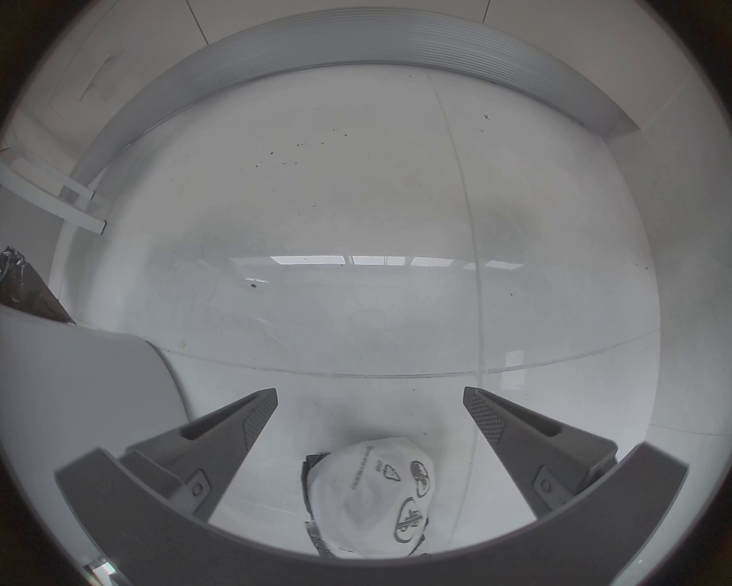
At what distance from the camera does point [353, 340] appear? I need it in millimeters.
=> 171 millimeters
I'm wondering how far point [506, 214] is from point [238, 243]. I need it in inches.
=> 11.8 inches
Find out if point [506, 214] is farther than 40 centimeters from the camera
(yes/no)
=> No
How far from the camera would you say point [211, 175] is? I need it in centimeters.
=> 20.2 centimeters
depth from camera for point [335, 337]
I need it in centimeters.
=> 17.1 centimeters
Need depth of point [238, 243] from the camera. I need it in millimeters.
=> 186 millimeters
